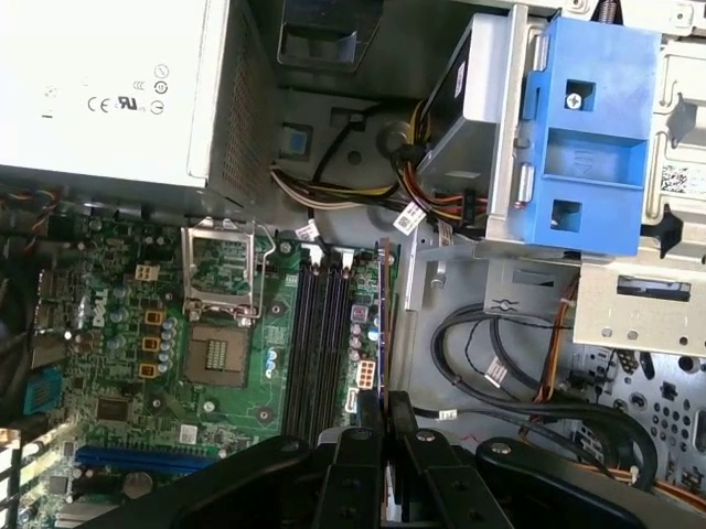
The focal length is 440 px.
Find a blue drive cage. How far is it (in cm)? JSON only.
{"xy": [587, 109], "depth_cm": 15.7}
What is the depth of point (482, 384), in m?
0.317
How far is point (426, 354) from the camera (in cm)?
32.2
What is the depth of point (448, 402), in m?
0.320
